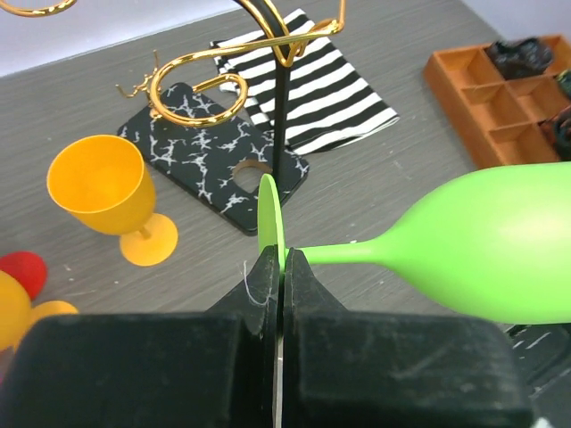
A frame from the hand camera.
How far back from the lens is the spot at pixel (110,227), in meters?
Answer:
0.326
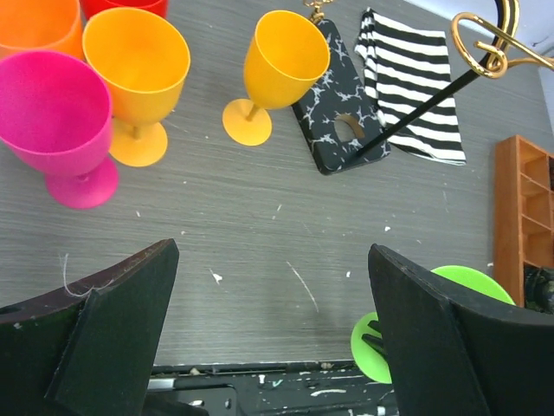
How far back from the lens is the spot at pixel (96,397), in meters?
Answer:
0.083
